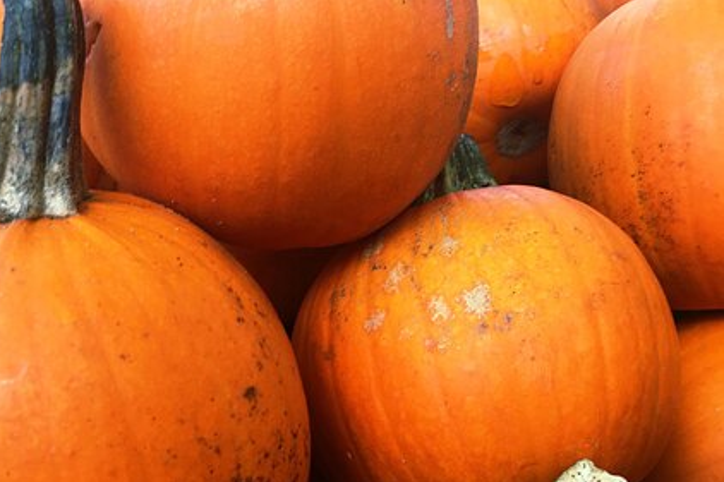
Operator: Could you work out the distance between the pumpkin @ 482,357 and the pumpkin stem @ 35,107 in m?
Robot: 0.223 meters
